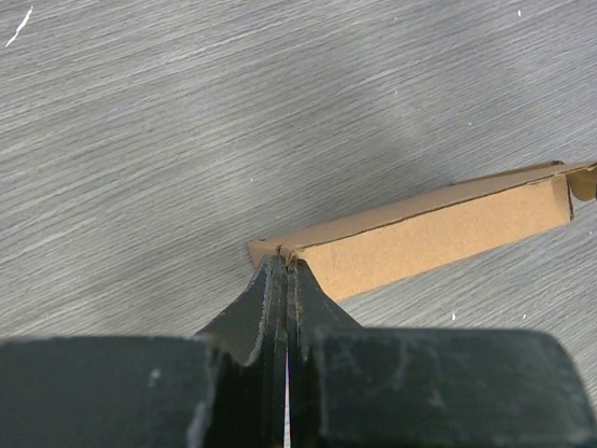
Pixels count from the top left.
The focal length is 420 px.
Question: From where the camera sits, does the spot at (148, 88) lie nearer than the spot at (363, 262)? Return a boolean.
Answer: False

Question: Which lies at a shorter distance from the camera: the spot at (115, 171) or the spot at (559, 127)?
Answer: spot at (115, 171)

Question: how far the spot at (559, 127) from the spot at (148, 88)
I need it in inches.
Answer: 10.5

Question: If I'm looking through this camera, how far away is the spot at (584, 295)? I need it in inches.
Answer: 10.9

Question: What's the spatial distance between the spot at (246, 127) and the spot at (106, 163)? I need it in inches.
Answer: 3.1

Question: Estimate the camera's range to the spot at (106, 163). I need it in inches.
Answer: 8.8

